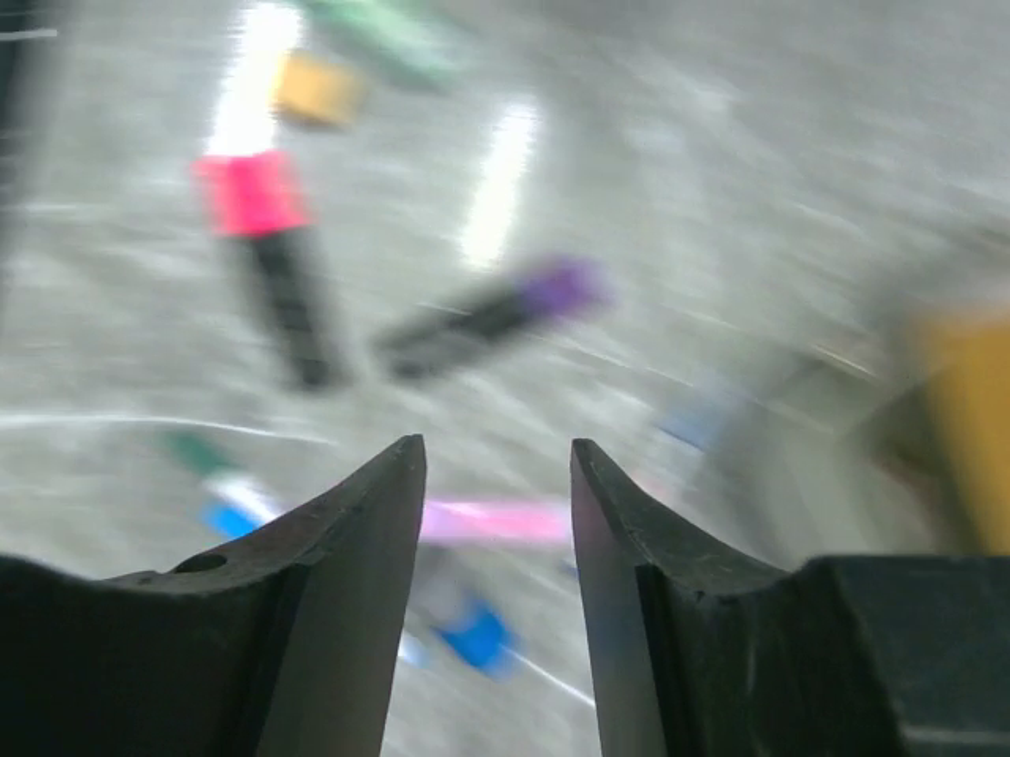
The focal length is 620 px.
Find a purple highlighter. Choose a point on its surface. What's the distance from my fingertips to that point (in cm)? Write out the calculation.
Where the fingertips would meet: at (494, 452), depth ≈ 14.9 cm
Purple highlighter: at (559, 287), depth ≈ 30.0 cm
Ahead = object depth − fingertip depth = 30.0 − 14.9 = 15.1 cm
Right of the fingertips ≈ 2.6 cm
Down from the fingertips ≈ -6.1 cm
Total distance = √(ahead² + right² + down²) = √(15.1² + 2.6² + (-6.1)²) = 16.5 cm
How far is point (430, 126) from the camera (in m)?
0.289
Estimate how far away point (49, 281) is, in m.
0.261
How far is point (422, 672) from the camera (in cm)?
32.2
